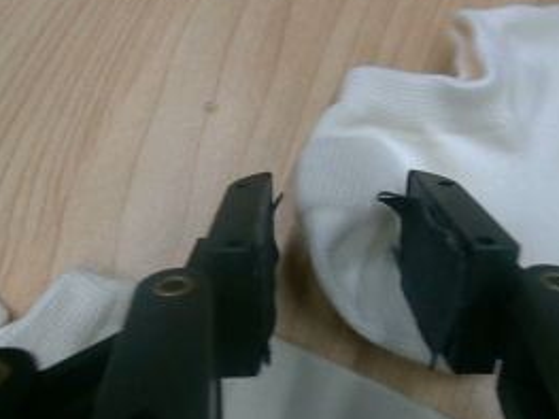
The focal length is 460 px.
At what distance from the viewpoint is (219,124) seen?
0.424 ft

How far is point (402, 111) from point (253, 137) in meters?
0.04

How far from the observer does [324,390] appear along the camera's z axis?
3.82 inches

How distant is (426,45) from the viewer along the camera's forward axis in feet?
0.43

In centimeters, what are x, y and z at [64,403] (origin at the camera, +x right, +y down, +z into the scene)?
(-3.0, 2.7, 6.5)

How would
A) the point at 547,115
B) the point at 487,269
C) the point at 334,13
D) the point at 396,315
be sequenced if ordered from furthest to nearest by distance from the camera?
the point at 334,13, the point at 547,115, the point at 396,315, the point at 487,269

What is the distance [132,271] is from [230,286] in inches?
1.87

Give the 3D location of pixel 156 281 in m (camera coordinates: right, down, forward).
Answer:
(-0.020, 0.012, 0.075)

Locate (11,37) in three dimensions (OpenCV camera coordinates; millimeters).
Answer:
(-83, -54, 151)

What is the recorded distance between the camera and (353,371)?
0.10 metres

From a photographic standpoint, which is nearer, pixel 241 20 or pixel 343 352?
pixel 343 352

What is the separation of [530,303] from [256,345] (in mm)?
44

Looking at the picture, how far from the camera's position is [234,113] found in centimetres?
13.0

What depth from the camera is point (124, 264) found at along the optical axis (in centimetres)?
11.6

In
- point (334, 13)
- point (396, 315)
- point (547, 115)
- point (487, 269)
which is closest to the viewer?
point (487, 269)

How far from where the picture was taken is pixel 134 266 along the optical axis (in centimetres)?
11.6

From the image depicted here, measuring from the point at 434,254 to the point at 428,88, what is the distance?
0.149 feet

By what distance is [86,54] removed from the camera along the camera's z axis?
5.70 inches

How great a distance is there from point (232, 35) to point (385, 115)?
5.9cm

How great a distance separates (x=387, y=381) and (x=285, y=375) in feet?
0.07

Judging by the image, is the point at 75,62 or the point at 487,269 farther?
the point at 75,62

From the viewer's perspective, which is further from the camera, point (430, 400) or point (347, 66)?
point (347, 66)

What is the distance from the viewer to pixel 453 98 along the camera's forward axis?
10.5 cm
